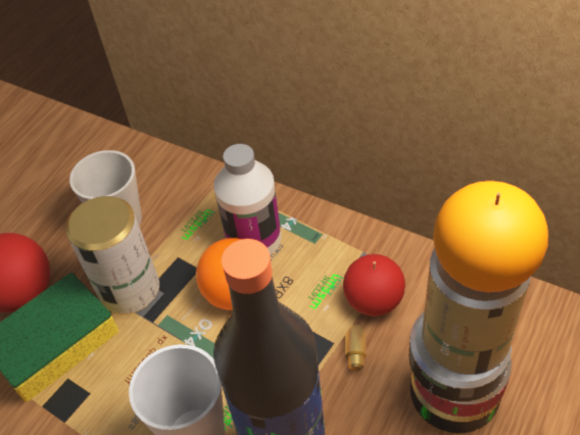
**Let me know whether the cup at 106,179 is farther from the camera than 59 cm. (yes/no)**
Yes

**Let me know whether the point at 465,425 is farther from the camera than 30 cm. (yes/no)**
Yes

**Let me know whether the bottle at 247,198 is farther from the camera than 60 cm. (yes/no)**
Yes

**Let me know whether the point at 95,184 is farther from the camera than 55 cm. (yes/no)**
Yes

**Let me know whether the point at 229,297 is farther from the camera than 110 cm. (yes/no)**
No

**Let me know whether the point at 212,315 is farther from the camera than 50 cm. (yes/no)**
Yes

